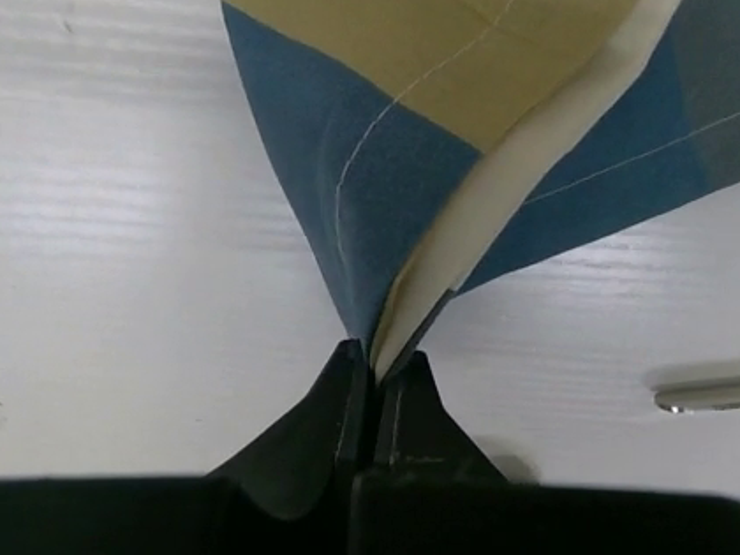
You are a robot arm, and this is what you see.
What's the camera's distance to the spot at column 344, row 390?
a) 5.7 centimetres
b) 23.1 centimetres
c) 11.5 centimetres
-> c
Along the viewing direction, how far away is the spot at column 178, row 20?
a) 29.9 centimetres
b) 53.0 centimetres
c) 93.7 centimetres
d) 16.9 centimetres
-> d
Find the depth of the spot at column 120, row 390.
a) 43.0 centimetres
b) 22.7 centimetres
c) 12.0 centimetres
-> b
I need to know which is nearer the camera, the spot at column 44, row 236 or the spot at column 134, row 43.
a) the spot at column 44, row 236
b) the spot at column 134, row 43
-> b
Camera-to-spot at column 353, row 434 range?
a) 9.5 centimetres
b) 5.4 centimetres
-> a
What's the distance between the spot at column 178, row 20 and the spot at column 353, row 434?
a) 12.0 centimetres
b) 17.3 centimetres
-> a
